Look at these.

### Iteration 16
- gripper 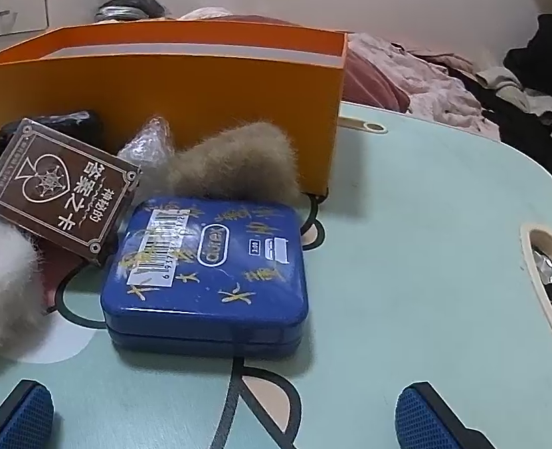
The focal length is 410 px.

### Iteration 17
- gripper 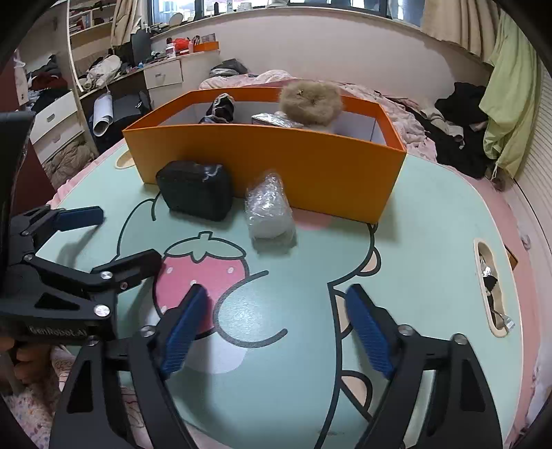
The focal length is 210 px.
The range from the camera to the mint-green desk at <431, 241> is 0.15 meters.
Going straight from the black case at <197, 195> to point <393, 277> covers 0.16 meters.
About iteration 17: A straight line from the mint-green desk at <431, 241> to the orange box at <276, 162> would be 0.15 meters long.
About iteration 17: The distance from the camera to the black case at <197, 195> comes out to 0.15 meters.
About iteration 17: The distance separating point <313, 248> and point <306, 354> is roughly 0.07 meters.
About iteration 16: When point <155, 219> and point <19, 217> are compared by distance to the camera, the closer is point <19, 217>.
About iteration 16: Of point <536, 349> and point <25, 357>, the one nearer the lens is point <25, 357>.
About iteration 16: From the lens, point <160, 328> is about 0.13 meters away.
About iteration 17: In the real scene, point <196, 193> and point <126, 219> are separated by 0.09 meters, point to point.
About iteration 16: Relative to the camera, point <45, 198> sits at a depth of 0.14 meters.
